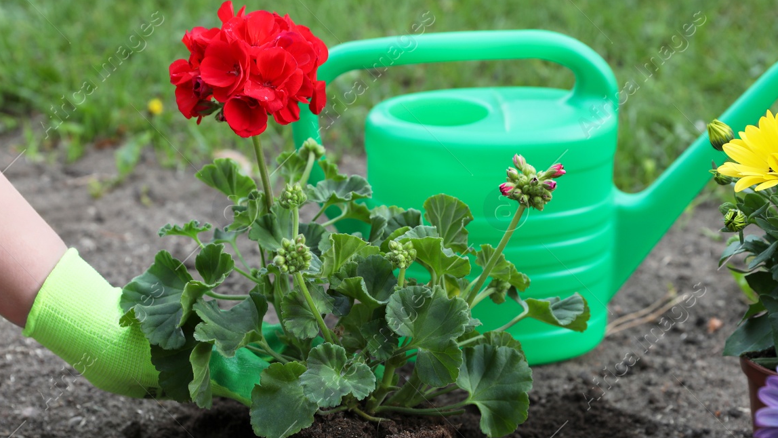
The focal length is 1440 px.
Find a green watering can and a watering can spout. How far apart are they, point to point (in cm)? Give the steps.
Green watering can: at (544, 135), depth ≈ 118.4 cm
Watering can spout: at (699, 158), depth ≈ 121.4 cm
Offset in the image plane ≈ 13.4 cm
Depth offset = 121.4 - 118.4 = 3.0 cm
Straight-line distance = √(offset in the image plane² + depth offset²) = √(13.4² + 3.0²) = 13.7 cm
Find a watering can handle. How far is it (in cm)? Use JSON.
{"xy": [467, 49], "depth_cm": 115.8}
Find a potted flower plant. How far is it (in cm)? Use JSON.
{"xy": [334, 306], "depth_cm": 102.5}
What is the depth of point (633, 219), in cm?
127.2
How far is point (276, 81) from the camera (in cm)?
95.9
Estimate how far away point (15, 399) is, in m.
1.274
